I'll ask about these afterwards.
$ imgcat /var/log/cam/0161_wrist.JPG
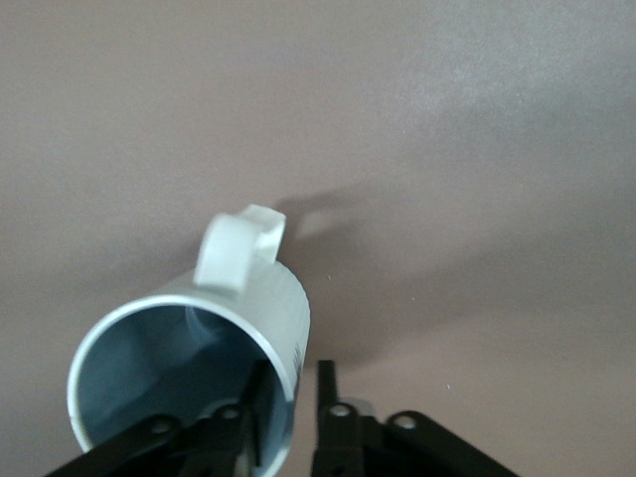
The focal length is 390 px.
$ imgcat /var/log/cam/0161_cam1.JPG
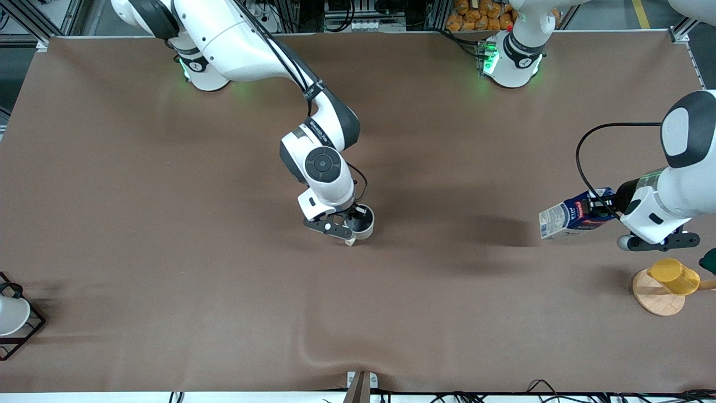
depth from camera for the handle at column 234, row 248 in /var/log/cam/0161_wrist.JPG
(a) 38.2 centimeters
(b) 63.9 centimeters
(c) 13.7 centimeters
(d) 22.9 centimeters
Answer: c
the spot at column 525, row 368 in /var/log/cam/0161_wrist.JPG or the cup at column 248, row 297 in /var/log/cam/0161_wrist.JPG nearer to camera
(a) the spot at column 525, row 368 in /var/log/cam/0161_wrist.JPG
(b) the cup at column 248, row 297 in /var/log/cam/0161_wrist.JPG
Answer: b
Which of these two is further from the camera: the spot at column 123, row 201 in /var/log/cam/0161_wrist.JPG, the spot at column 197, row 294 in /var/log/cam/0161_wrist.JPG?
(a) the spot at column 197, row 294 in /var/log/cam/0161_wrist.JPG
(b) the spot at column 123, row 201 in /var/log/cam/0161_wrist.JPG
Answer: b
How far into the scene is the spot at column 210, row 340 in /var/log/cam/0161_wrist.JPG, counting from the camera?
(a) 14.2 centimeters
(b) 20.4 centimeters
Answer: b
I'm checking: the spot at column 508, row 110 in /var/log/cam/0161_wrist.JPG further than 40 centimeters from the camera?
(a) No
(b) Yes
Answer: a
